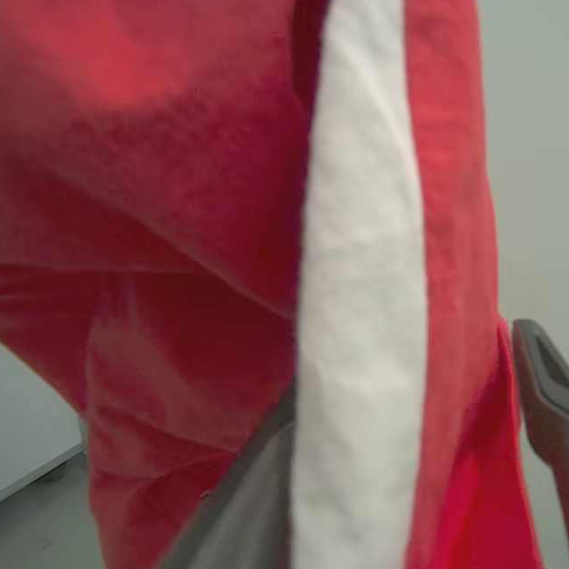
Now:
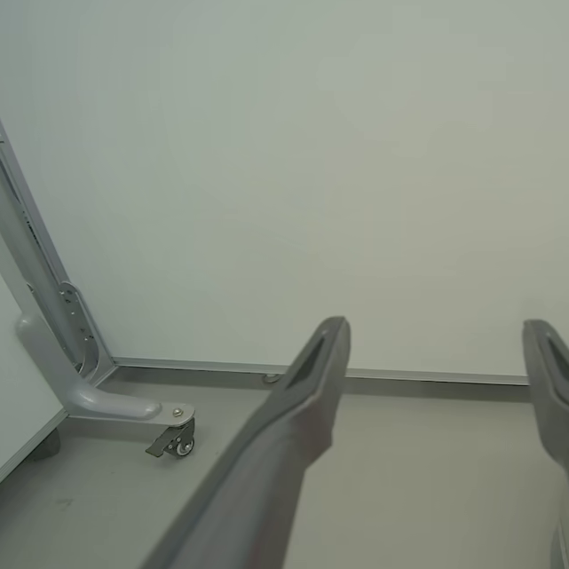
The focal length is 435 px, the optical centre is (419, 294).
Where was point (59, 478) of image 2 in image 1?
[50, 510]
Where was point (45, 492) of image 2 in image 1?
[33, 521]
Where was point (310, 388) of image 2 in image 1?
on the gripper
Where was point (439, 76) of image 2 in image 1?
[553, 262]
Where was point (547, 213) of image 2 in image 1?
out of view
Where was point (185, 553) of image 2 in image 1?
on the gripper
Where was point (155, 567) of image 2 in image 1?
on the gripper
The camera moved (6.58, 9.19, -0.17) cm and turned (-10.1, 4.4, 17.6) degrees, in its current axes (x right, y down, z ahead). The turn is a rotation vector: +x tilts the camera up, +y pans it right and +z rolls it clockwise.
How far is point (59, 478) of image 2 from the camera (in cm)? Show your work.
In image 1: (50, 510)
Lens distortion: too large to triangulate
Depth ≈ 67.5 cm
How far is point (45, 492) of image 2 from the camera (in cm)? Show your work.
In image 1: (33, 521)
Lens distortion: too large to triangulate
Depth ≈ 65.4 cm
